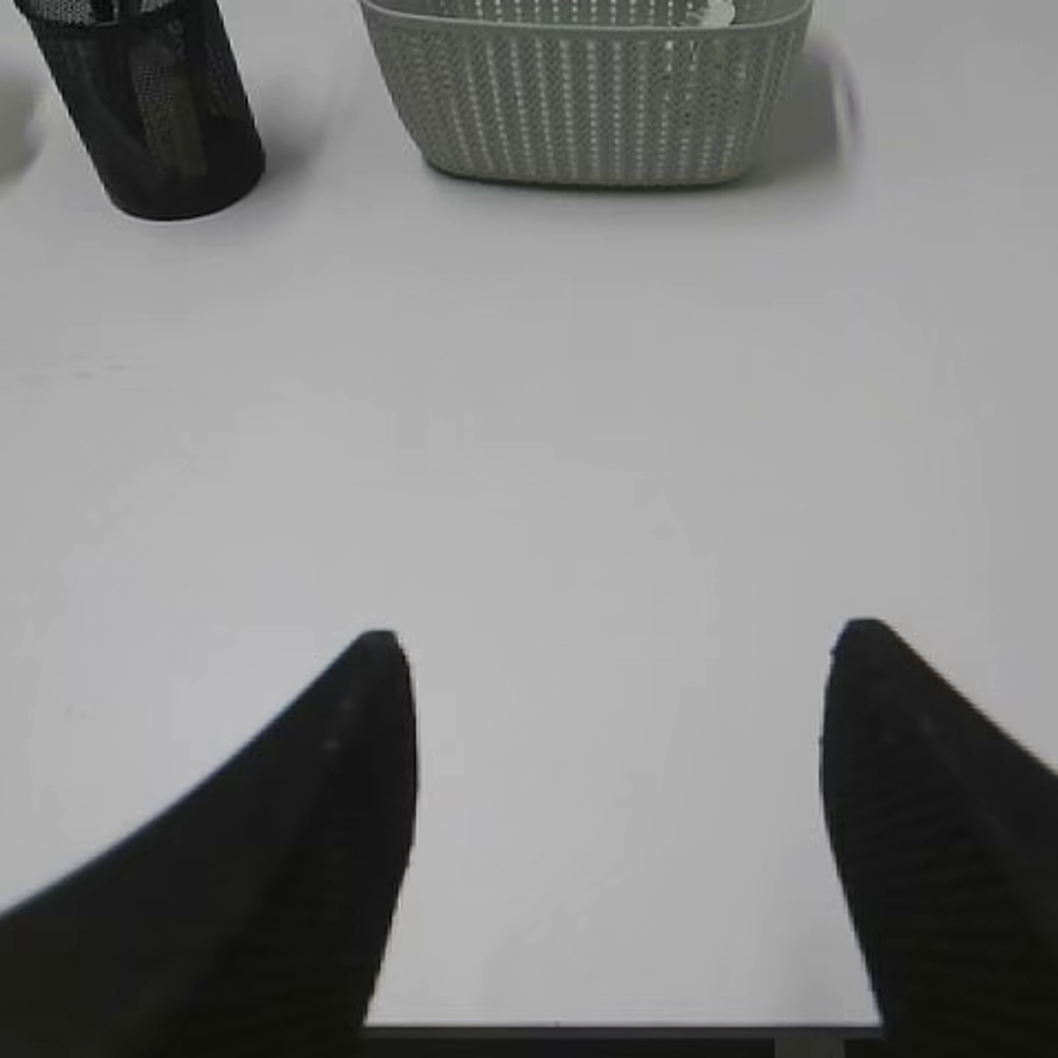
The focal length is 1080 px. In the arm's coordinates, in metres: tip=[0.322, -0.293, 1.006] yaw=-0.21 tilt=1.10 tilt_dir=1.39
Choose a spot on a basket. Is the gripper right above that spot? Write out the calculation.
Basket: at (532, 89)
Spot straight below the gripper: below the picture
Gap right in the picture ≈ -0.042 m
Gap up in the picture ≈ 0.367 m
Picture right, in the arm's axes = (cos(yaw), sin(yaw)) = (cos(-0.21), sin(-0.21)) = (0.978, -0.208)
Picture up, in the arm's axes = (-sin(yaw), cos(yaw)) = (0.208, 0.978)
Move = gap right × picture right + gap up × picture up = -0.042 × (0.978, -0.208) + 0.367 × (0.208, 0.978) = (0.035, 0.368) m
Target = tip + move = (0.322, -0.293) + (0.035, 0.368) = (0.357, 0.075) m
Length of the move = √(0.035² + 0.368²) = 0.370 m
Lined up (within 0.02 m)? 0.370 ≥ 0.02, so no
